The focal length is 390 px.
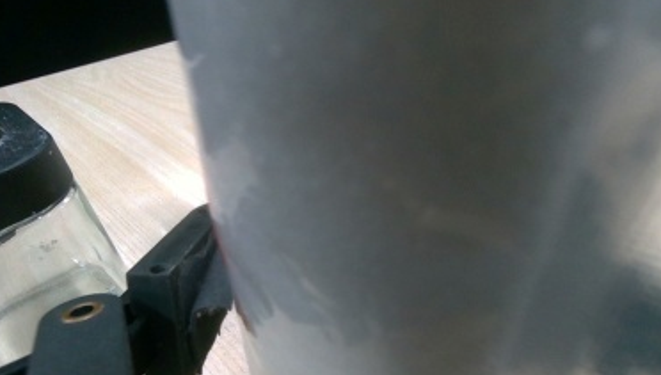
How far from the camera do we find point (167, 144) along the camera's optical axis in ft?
0.94

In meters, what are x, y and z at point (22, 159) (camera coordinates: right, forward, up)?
(-0.082, 0.105, 0.008)

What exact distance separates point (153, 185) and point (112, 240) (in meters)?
0.05

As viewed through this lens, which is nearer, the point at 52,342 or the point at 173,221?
the point at 52,342

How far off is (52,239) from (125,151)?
20.4 cm

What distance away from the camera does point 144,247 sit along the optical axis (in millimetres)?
197

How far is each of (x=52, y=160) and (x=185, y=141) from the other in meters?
0.17

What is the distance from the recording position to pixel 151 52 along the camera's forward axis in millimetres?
486

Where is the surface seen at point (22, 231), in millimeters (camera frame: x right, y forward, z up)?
(-85, 108, -12)

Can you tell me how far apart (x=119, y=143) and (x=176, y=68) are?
0.532 feet

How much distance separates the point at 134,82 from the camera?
1.323ft

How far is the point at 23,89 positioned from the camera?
42.3 centimetres

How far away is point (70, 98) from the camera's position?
38.4 cm

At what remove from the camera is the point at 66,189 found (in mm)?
119

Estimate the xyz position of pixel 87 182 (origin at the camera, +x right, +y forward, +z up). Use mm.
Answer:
(-157, 255, 3)

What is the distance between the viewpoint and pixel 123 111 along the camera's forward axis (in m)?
0.34

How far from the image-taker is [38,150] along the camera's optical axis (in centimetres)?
11.0

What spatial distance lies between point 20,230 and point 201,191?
4.90 inches

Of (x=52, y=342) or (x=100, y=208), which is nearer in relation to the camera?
(x=52, y=342)

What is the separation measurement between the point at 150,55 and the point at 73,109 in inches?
5.80
